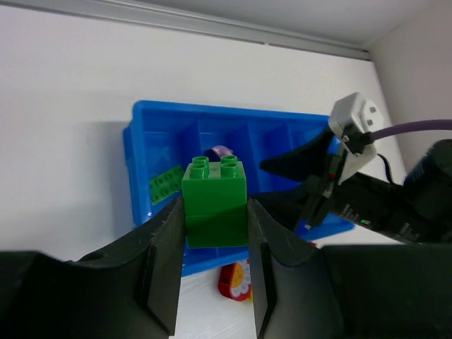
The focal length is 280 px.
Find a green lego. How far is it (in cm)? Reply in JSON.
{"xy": [214, 186], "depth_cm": 13.6}
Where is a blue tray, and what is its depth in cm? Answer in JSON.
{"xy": [167, 133], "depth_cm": 40.1}
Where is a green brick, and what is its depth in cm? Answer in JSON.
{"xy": [207, 231], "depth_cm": 14.2}
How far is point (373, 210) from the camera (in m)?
0.286
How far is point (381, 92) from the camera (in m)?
0.782
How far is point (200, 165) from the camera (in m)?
0.147
